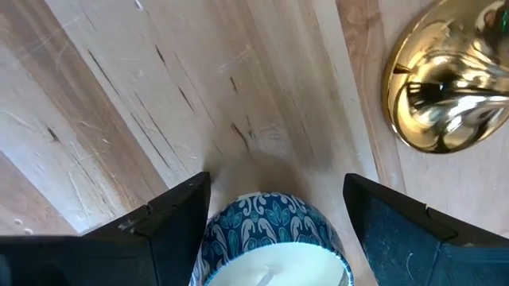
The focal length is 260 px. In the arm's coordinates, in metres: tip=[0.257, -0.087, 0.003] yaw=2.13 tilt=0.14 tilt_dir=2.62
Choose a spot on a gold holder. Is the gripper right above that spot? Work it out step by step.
Gold holder: at (446, 80)
Where the gripper would land: (280, 190)
Error right in the picture ≈ 0.061 m
Error up in the picture ≈ 0.045 m
Picture right, in the arm's axes = (cos(yaw), sin(yaw)) = (cos(2.13), sin(2.13)) = (-0.531, 0.848)
Picture up, in the arm's axes = (-sin(yaw), cos(yaw)) = (-0.848, -0.531)
Move = error right × picture right + error up × picture up = 0.061 × (-0.531, 0.848) + 0.045 × (-0.848, -0.531) = (-0.071, 0.028) m
Target = tip + move = (0.257, -0.087) + (-0.071, 0.028) = (0.186, -0.059) m
Distance to move = √((-0.071)² + 0.028²) = 0.076 m
Lined up (within 0.02 m)? 0.076 ≥ 0.02, so no
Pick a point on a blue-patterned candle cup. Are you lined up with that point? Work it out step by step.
Blue-patterned candle cup: at (258, 250)
Where the gripper would land: (280, 190)
Error right in the picture ≈ -0.012 m
Error up in the picture ≈ -0.009 m
Picture right, in the arm's axes = (cos(yaw), sin(yaw)) = (cos(2.13), sin(2.13)) = (-0.531, 0.848)
Picture up, in the arm's axes = (-sin(yaw), cos(yaw)) = (-0.848, -0.531)
Move = error right × picture right + error up × picture up = -0.012 × (-0.531, 0.848) + (-0.009) × (-0.848, -0.531) = (0.014, -0.005) m
Target = tip + move = (0.257, -0.087) + (0.014, -0.005) = (0.271, -0.092) m
Distance to move = √(0.014² + (-0.005)²) = 0.015 m
Lined up (within 0.02 m)? 0.015 < 0.02, so yes
